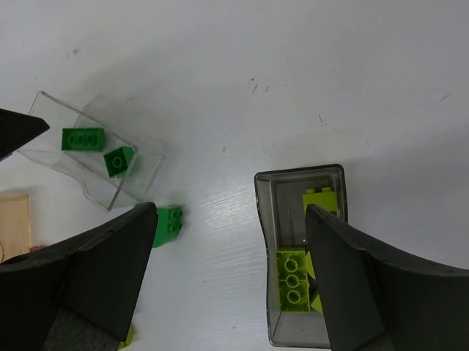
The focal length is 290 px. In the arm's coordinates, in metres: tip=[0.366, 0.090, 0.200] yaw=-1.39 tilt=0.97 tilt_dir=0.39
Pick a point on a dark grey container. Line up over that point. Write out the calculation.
Dark grey container: at (261, 220)
Spot straight below the gripper: (284, 200)
Gap right in the image ~ -0.012 m
Gap up in the image ~ -0.017 m
Image right, in the arm's axes = (cos(yaw), sin(yaw)) = (cos(-1.39), sin(-1.39)) = (0.180, -0.984)
Image up, in the arm's axes = (-sin(yaw), cos(yaw)) = (0.984, 0.180)
Move = gap right * image right + gap up * image up = -0.012 * (0.180, -0.984) + (-0.017) * (0.984, 0.180) = (-0.019, 0.009) m
Goal = tip + move = (0.366, 0.090) + (-0.019, 0.009) = (0.347, 0.099) m
Distance to move = sqrt((-0.019)**2 + 0.009**2) = 0.021 m
Lined up before the move (within 0.02 m)? 0.021 >= 0.02, so no
